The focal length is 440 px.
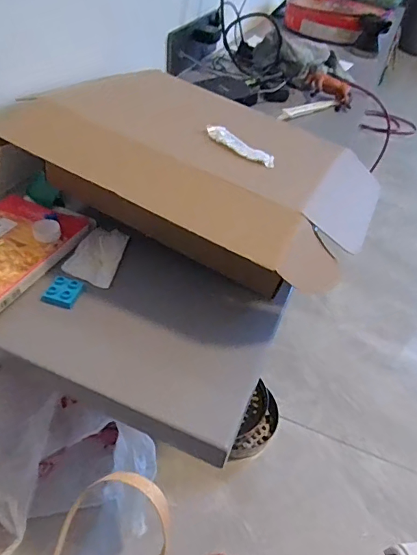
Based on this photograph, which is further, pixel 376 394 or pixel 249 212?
pixel 376 394

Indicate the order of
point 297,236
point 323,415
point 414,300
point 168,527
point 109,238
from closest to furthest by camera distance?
point 168,527
point 297,236
point 109,238
point 323,415
point 414,300

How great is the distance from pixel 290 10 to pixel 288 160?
39.16 inches

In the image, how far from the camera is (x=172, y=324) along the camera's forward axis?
19.62 inches

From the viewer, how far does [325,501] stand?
0.653 meters

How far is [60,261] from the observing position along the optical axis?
1.595 ft

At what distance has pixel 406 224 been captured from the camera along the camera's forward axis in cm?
115.7

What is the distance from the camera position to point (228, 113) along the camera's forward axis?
0.655 m

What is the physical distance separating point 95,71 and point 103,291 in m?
0.791

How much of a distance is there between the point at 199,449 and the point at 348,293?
2.276ft

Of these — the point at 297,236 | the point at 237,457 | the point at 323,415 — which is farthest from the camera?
the point at 323,415

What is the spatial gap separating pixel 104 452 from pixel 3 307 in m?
0.342

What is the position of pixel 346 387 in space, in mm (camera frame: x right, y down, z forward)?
(257, 204, 811)

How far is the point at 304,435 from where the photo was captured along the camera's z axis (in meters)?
0.720

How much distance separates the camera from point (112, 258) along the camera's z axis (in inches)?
20.52

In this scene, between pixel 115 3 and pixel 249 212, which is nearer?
pixel 249 212

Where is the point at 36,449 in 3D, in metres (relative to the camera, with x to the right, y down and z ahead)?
(-0.215, 0.215, 0.546)

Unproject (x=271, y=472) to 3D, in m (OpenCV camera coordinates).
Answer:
(0.098, 0.305, 0.678)

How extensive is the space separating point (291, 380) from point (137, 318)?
415 millimetres

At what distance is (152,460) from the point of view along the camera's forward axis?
1.812 ft

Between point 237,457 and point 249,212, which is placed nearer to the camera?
point 249,212

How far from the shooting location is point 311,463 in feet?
2.264

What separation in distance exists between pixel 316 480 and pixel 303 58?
87.3cm
